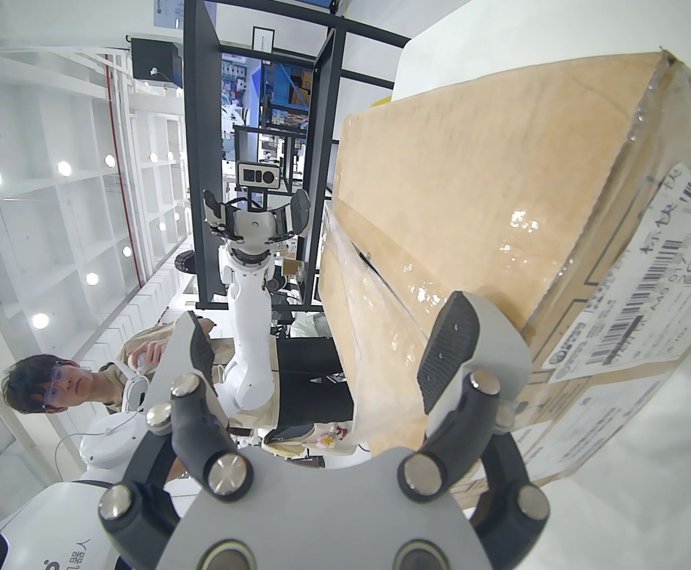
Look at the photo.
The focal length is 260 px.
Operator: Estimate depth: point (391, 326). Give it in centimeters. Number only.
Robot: 18.2
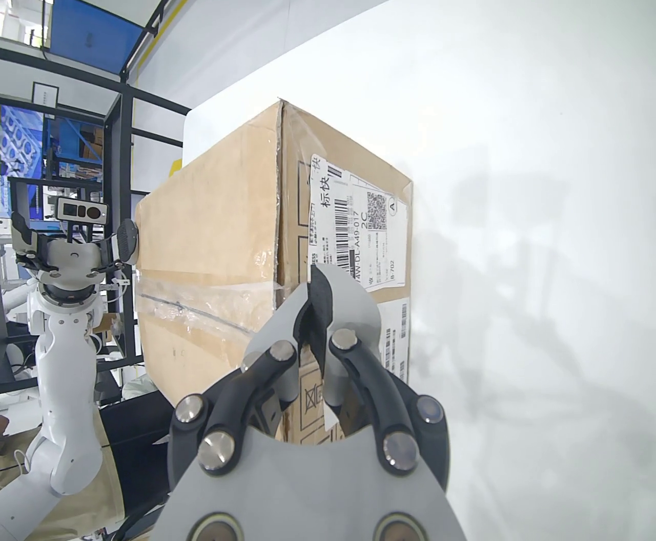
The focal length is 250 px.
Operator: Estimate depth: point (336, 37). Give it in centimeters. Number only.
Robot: 28.6
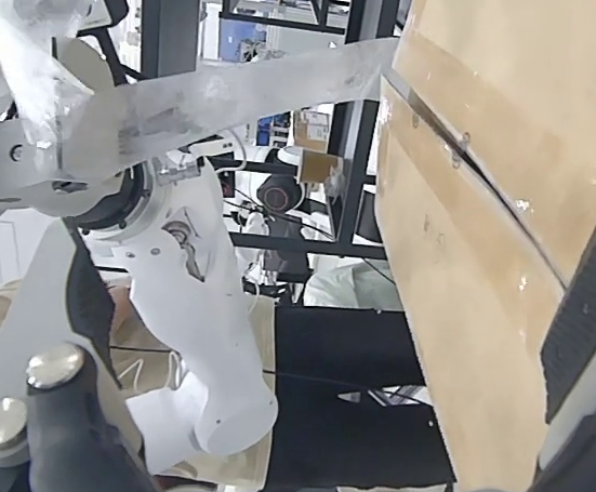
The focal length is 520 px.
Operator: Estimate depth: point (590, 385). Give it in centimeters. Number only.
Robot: 7.7
